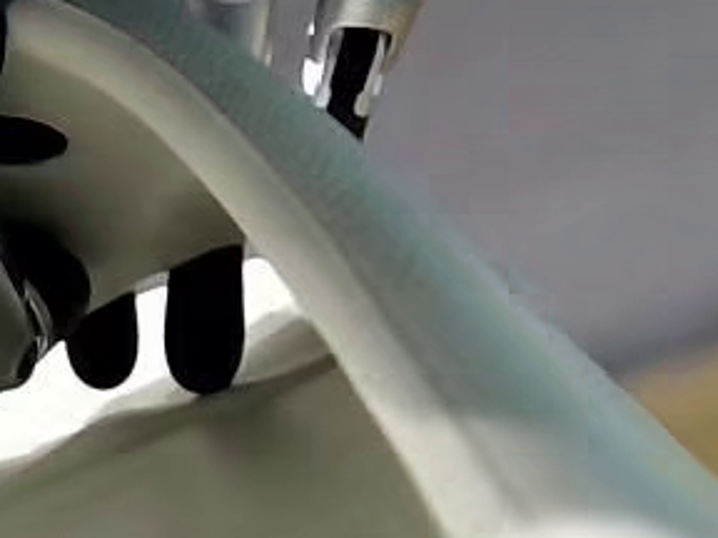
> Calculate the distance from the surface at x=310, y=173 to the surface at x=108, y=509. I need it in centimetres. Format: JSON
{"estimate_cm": 8.8}
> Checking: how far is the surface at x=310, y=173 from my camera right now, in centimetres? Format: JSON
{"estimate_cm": 7.2}
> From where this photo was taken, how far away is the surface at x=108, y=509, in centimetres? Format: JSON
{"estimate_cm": 13.2}
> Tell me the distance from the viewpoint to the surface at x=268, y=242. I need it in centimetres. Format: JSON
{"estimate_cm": 7.1}
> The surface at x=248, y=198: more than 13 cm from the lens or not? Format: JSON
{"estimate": false}
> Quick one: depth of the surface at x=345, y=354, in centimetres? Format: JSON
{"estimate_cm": 7.0}
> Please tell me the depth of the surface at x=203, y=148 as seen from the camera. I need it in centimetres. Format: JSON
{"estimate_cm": 7.2}
